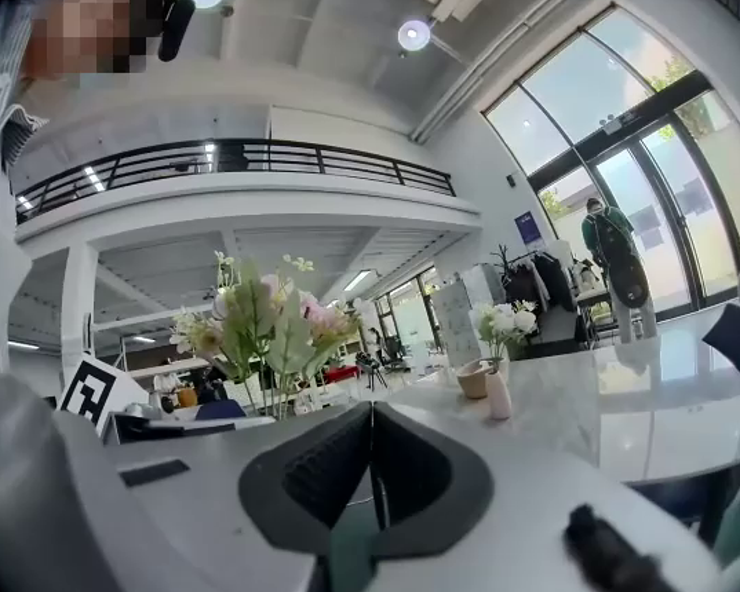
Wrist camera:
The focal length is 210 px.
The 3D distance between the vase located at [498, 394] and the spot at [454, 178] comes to 14 ft.
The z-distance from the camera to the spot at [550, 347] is 8 ft.
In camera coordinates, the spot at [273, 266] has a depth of 11 ft.
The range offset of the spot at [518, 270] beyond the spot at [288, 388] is 8 ft.
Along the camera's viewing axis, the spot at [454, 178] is 12 ft out.
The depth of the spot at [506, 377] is 2 ft.
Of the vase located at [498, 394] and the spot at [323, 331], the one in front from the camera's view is the spot at [323, 331].
